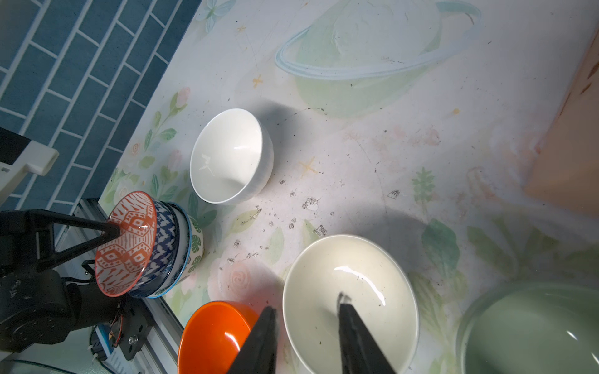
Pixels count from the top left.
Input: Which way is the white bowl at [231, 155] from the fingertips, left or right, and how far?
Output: left by 106 mm
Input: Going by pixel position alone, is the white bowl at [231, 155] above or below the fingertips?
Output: above
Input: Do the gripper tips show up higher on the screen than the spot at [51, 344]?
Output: yes
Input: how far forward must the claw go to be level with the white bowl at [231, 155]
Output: about 242 mm
